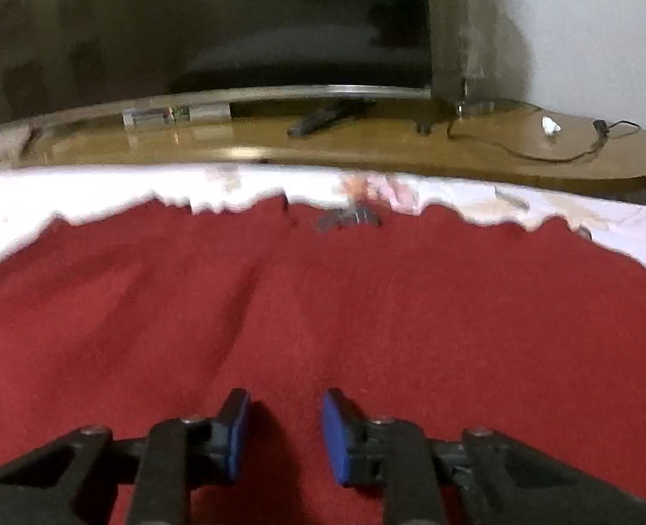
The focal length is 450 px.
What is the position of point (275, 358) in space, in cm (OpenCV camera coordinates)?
(-1.7, 3.5, 16.1)

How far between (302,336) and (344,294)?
0.031 metres

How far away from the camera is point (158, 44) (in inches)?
31.97

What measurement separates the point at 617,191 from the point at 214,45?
0.763 m

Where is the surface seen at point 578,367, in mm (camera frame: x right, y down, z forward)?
(107, 41, 163)

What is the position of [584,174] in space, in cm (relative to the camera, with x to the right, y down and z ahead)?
(41.2, -14.4, 61.7)

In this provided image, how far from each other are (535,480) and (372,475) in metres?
0.039

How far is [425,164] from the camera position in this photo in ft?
2.139

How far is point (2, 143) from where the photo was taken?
1.144 m

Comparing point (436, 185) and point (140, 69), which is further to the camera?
point (140, 69)

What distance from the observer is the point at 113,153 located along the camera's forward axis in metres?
0.840

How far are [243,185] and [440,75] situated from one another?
634 mm

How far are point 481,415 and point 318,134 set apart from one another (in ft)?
2.263

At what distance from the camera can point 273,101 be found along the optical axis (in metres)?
0.868

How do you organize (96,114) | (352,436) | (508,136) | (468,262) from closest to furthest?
(352,436) < (468,262) < (508,136) < (96,114)

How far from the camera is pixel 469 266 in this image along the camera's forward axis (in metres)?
0.214

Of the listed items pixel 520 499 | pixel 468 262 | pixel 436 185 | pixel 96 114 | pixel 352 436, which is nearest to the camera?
pixel 520 499

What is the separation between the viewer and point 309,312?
0.182 meters

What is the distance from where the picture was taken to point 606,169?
63.4 centimetres

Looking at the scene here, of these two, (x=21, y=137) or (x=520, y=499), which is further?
(x=21, y=137)

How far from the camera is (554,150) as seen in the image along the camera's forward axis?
0.703 meters

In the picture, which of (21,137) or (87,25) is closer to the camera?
(87,25)

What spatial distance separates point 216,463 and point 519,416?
0.102 metres
